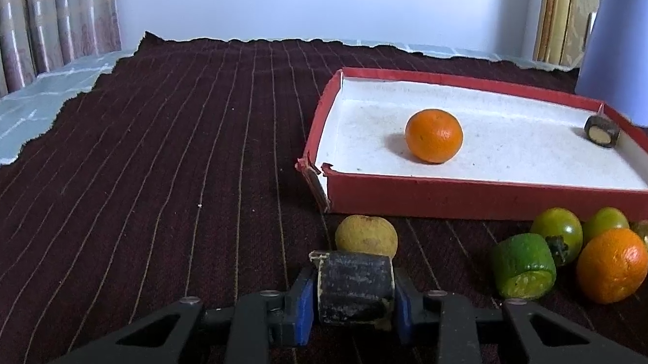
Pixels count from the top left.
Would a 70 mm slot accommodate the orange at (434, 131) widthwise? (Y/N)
Y.

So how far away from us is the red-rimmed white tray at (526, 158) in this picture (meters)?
0.289

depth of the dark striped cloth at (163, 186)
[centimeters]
23.0

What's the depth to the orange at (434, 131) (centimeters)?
25.7

